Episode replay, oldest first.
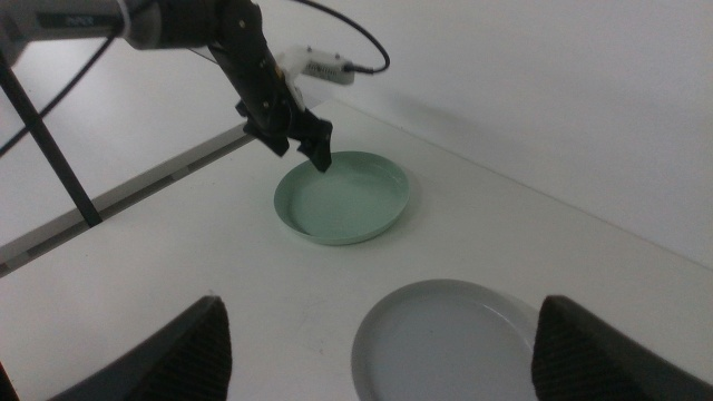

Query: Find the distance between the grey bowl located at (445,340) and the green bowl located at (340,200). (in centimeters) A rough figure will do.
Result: 24
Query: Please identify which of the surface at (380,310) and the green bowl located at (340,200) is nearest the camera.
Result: surface at (380,310)
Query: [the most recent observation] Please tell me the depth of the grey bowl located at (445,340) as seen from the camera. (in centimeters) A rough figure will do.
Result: 51
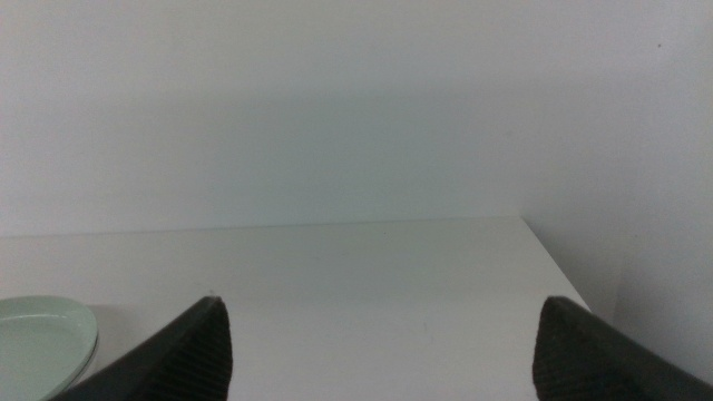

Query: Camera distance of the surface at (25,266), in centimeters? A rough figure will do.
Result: 56
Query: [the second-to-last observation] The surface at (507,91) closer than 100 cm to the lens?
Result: Yes.
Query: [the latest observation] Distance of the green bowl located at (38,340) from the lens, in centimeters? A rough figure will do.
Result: 43
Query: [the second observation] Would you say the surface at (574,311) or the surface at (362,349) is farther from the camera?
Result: surface at (362,349)
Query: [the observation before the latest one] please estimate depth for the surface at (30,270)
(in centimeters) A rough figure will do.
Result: 63
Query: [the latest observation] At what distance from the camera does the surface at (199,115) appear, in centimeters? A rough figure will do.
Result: 62
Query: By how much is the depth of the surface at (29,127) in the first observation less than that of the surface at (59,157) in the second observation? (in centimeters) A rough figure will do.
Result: 11
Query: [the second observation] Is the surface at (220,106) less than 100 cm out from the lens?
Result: Yes.
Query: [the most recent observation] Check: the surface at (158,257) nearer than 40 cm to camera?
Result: No.
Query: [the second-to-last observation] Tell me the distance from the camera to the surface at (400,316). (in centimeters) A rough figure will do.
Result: 54
